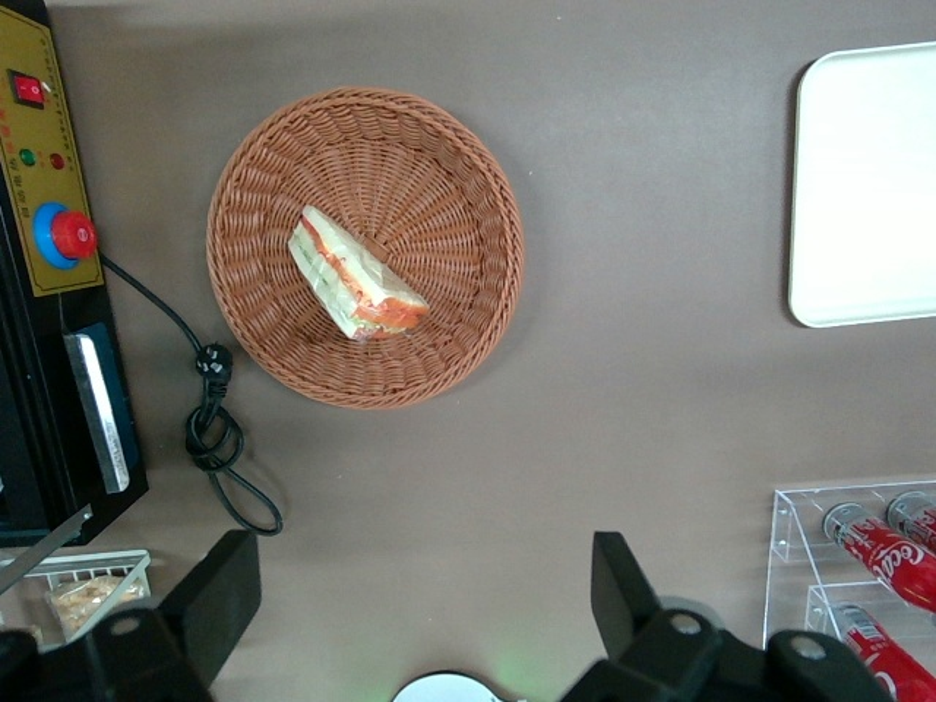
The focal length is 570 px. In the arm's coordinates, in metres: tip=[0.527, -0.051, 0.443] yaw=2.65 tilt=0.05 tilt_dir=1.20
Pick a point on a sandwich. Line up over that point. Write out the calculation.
Sandwich: at (354, 275)
Going straight down, the gripper lands at: (454, 320)
Error right in the image ≈ -0.082 m
Error up in the image ≈ 0.052 m
Image right, in the arm's axes = (cos(yaw), sin(yaw)) = (cos(2.65), sin(2.65)) = (-0.882, 0.472)
Image up, in the arm's axes = (-sin(yaw), cos(yaw)) = (-0.472, -0.882)
Move = error right × image right + error up × image up = -0.082 × (-0.882, 0.472) + 0.052 × (-0.472, -0.882) = (0.048, -0.085) m
New position = tip + move = (0.527, -0.051) + (0.048, -0.085) = (0.575, -0.136) m
Length of the move = √(0.048² + (-0.085)²) = 0.098 m
Lined up already (within 0.02 m)? 0.098 ≥ 0.02, so no
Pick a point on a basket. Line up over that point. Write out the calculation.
Basket: at (438, 176)
Going straight down, the gripper lands at: (454, 320)
Error right in the image ≈ -0.014 m
Error up in the image ≈ 0.140 m
Image right, in the arm's axes = (cos(yaw), sin(yaw)) = (cos(2.65), sin(2.65)) = (-0.882, 0.472)
Image up, in the arm's axes = (-sin(yaw), cos(yaw)) = (-0.472, -0.882)
Move = error right × image right + error up × image up = -0.014 × (-0.882, 0.472) + 0.140 × (-0.472, -0.882) = (-0.054, -0.130) m
New position = tip + move = (0.527, -0.051) + (-0.054, -0.130) = (0.473, -0.181) m
Length of the move = √((-0.054)² + (-0.130)²) = 0.141 m
Lined up already (within 0.02 m)? 0.141 ≥ 0.02, so no
